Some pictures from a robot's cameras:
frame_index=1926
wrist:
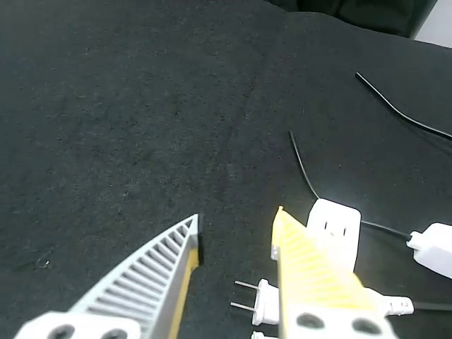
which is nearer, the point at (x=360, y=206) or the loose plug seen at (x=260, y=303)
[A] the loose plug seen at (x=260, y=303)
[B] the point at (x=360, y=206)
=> A
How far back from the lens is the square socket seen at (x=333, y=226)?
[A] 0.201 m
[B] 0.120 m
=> A
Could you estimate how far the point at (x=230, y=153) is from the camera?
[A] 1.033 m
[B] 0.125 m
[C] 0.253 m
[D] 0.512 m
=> C
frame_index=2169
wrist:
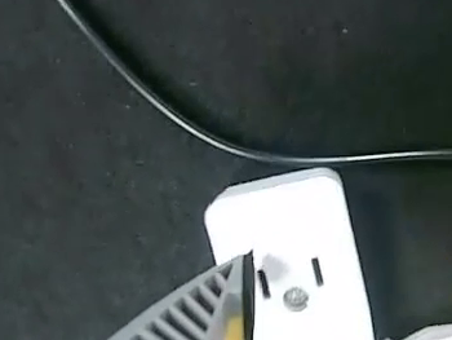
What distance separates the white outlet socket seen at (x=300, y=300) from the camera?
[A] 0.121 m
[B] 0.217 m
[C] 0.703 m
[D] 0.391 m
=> A
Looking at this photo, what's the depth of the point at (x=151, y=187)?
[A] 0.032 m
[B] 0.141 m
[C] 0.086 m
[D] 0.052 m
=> B
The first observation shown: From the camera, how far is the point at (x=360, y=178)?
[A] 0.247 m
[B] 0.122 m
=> A
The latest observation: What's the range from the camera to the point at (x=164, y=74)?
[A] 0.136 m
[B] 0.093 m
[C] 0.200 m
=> A
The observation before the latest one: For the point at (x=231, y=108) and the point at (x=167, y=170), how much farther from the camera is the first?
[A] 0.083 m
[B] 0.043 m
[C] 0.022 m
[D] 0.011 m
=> B
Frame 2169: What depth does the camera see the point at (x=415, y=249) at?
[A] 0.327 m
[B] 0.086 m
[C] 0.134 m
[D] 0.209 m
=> C
